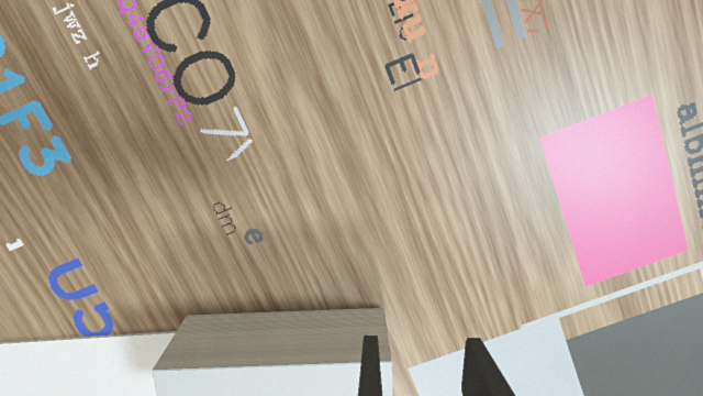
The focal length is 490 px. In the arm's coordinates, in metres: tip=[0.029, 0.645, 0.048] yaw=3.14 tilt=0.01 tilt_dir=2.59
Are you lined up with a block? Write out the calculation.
Block: pixel (272, 354)
Going straight down, the gripper lands at: (384, 209)
Gap right in the image ≈ -0.052 m
Gap up in the image ≈ -0.057 m
Image right, in the arm's axes = (cos(yaw), sin(yaw)) = (cos(3.14), sin(3.14)) = (-1.000, 0.002)
Image up, in the arm's axes = (-sin(yaw), cos(yaw)) = (-0.002, -1.000)
Move = gap right × image right + gap up × image up = -0.052 × (-1.000, 0.002) + (-0.057) × (-0.002, -1.000) = (0.052, 0.057) m
Target = tip + move = (0.029, 0.645) + (0.052, 0.057) = (0.081, 0.702) m
Length of the move = √(0.052² + 0.057²) = 0.077 m
Lined up (within 0.02 m)? 0.077 ≥ 0.02, so no
